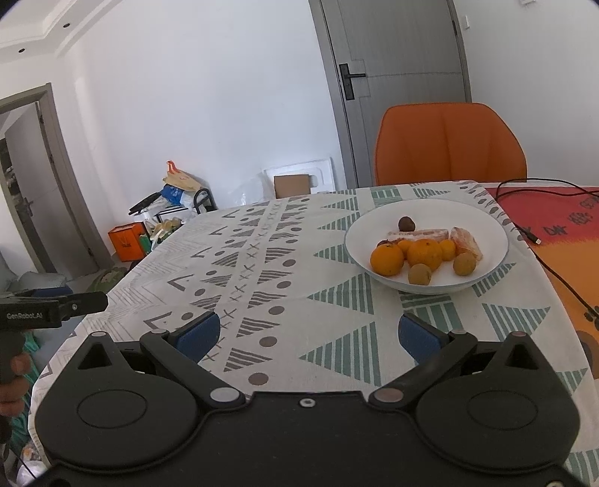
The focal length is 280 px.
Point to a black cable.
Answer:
(539,259)

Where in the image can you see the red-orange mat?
[562, 232]

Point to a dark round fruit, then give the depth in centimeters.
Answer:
(405, 224), 37.7 centimeters

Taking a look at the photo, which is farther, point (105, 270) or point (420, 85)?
point (105, 270)

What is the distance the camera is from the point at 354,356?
9.34 inches

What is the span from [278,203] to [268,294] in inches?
12.57

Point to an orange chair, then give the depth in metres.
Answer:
(449, 144), 0.725 metres

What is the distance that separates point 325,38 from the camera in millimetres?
1328

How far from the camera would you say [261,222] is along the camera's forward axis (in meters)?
0.542

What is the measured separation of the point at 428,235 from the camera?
336mm

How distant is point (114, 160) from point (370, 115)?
7.082ft

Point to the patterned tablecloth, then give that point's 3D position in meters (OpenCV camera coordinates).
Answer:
[285,285], at (-0.029, 0.047, 0.354)

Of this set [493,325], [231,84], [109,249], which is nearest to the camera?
[493,325]

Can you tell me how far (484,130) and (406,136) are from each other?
0.256 metres

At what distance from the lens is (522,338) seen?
0.069 m

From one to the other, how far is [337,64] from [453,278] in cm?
159.1

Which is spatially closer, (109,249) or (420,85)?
(420,85)

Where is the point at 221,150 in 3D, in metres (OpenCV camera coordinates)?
(-0.610, -0.685, 1.827)

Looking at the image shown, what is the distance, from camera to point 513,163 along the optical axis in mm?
616

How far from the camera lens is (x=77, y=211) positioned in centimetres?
205.8

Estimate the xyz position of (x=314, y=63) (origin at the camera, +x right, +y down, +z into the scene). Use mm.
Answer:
(39, -1120, 1434)

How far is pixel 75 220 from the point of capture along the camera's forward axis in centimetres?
209.7
